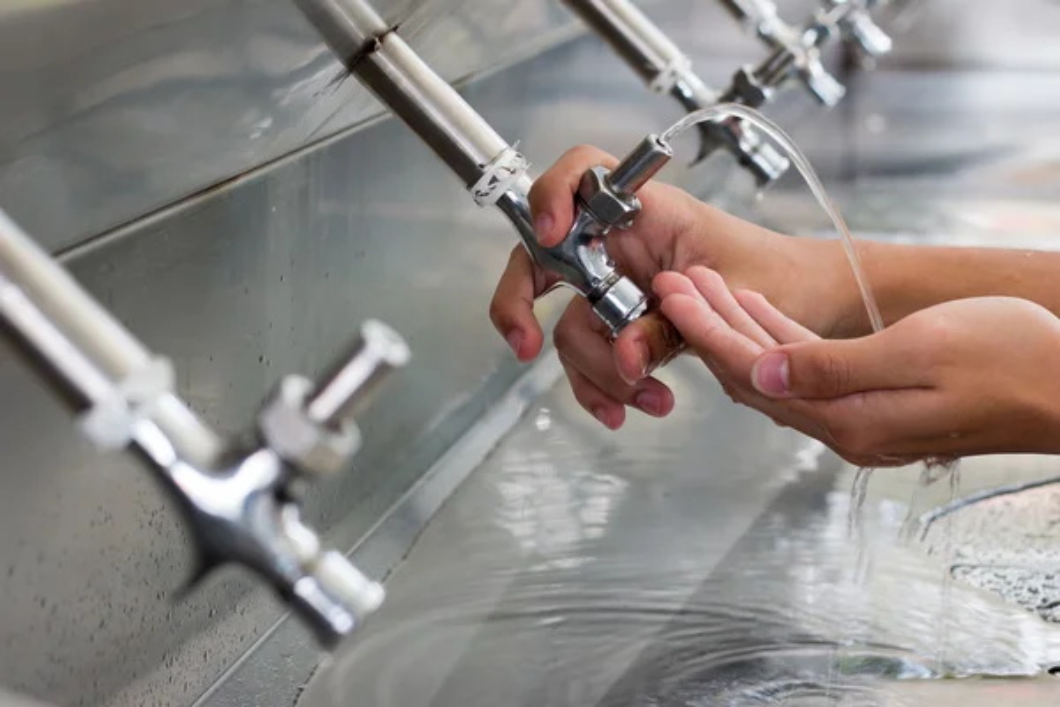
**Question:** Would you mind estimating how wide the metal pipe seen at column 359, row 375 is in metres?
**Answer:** 0.016 m.

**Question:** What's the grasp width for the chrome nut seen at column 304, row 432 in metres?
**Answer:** 0.028 m.

